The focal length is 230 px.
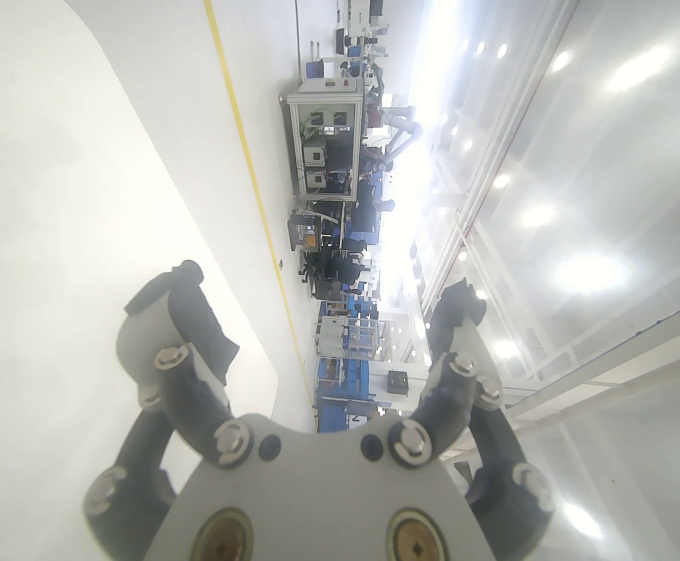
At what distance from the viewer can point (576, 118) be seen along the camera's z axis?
3746mm

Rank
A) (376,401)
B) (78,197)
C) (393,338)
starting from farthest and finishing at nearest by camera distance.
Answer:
(393,338) → (376,401) → (78,197)

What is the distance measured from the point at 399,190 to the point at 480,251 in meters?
2.469

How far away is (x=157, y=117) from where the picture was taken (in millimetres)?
1090

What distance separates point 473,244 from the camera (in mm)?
5957

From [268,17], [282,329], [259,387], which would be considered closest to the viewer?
[259,387]

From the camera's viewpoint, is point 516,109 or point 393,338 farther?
point 393,338

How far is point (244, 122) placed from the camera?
1.874 m

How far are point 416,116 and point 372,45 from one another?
2.388 m

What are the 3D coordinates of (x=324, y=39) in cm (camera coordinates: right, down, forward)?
(-5.2, -438.4, 433.9)

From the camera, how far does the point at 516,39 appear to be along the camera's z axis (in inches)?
173.26

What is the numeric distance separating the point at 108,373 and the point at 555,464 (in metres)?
6.773

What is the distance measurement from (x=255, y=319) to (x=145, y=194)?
2140 millimetres

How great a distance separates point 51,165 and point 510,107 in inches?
260.44

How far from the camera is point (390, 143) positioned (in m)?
3.434

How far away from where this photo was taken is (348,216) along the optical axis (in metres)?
3.534

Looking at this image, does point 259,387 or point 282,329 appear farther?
point 282,329

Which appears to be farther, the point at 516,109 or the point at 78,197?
the point at 516,109

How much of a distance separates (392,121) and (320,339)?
491.3 centimetres

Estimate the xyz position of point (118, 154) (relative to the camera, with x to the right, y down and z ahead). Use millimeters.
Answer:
(-229, -136, 260)

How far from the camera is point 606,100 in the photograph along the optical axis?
3375 millimetres

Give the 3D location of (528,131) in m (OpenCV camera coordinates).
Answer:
(3.862, -2.816, 4.538)

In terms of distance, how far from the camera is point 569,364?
421.1cm
